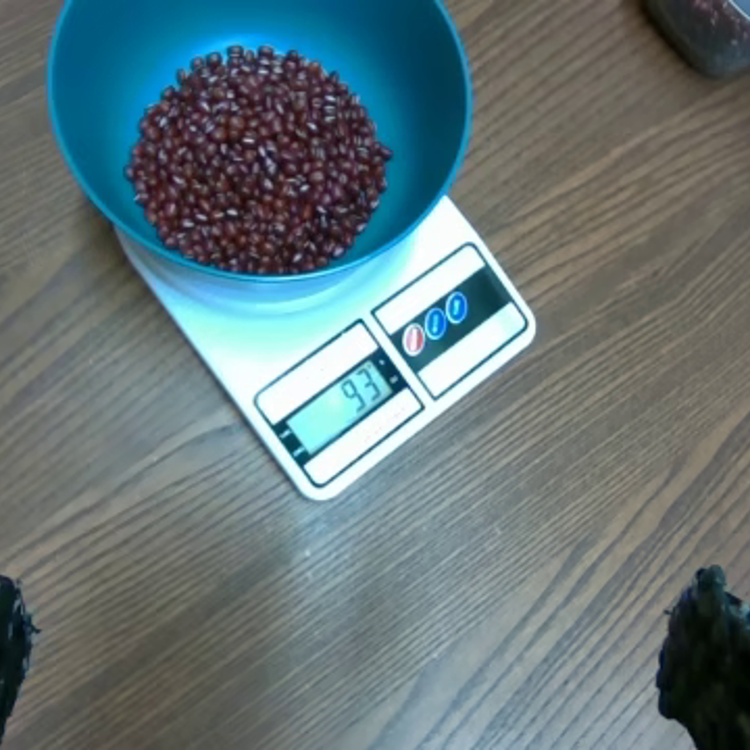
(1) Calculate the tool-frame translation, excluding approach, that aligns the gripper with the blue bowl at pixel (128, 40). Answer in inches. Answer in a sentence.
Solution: In the gripper frame, pointing the fingers straight at the blue bowl at pixel (128, 40) calls for a shift of 4.0 inches to the left and 2.9 inches up.
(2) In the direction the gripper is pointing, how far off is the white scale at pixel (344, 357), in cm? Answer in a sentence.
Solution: In the pointing direction, the distance still to close between the jaws and the white scale at pixel (344, 357) is 23.0 centimeters.
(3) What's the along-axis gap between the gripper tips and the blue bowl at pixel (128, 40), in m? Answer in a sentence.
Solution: The forward offset of the blue bowl at pixel (128, 40) from the gripper's fingertips along the tool axis is 0.255 meters.
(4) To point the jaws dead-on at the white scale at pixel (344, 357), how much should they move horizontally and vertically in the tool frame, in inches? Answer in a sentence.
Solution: To center the white scale at pixel (344, 357) on the tool axis, the gripper moves 0.3 inches to the left and 2.5 inches down.
